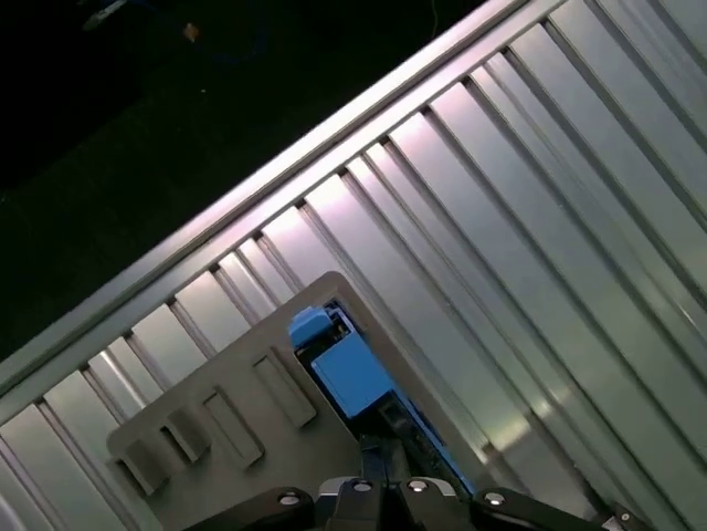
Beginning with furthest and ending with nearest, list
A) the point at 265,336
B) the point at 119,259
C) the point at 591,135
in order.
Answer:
the point at 119,259 > the point at 591,135 > the point at 265,336

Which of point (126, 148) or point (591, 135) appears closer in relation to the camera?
point (591, 135)

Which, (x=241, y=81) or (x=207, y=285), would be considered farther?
(x=241, y=81)

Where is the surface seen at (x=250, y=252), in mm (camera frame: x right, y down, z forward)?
(-77, -13, 324)

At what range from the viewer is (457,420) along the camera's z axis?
1.057 feet

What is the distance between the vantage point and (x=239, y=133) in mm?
1144

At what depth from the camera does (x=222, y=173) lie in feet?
3.728

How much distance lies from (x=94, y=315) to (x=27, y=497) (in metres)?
0.137

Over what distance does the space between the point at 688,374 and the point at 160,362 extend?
39.5 cm

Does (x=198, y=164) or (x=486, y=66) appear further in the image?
(x=198, y=164)

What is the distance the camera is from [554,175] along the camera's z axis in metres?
0.333

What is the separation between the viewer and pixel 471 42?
341mm

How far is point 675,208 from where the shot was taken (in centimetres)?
33.4

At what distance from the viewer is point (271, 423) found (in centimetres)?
30.8

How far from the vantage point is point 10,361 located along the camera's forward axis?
313mm

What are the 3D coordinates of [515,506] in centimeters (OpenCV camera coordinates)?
(3.8, 5.5, 10.1)

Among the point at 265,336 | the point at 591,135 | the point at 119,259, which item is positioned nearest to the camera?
the point at 265,336

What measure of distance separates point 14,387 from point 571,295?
41.7 cm

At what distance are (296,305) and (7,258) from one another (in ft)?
3.833

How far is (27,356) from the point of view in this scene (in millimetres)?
313

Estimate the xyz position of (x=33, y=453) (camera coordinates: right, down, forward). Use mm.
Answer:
(-231, 131, 311)

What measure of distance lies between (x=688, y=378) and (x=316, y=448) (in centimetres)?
28.5

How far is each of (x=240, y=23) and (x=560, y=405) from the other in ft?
4.019
